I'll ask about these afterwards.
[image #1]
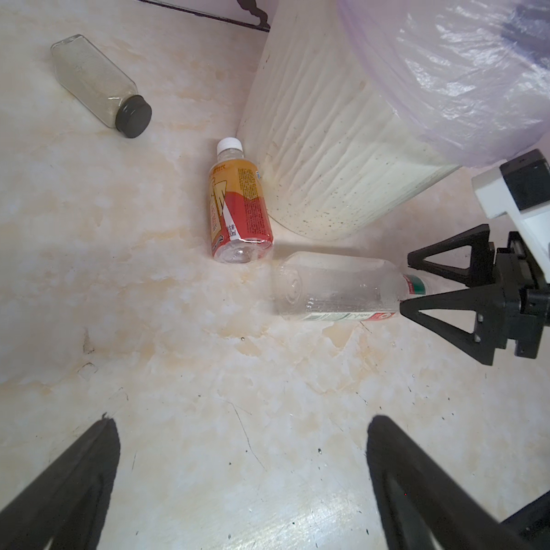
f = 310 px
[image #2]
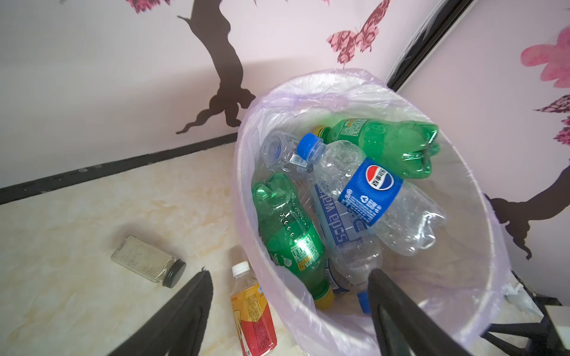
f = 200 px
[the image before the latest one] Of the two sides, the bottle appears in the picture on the left.
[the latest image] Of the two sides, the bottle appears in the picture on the right.
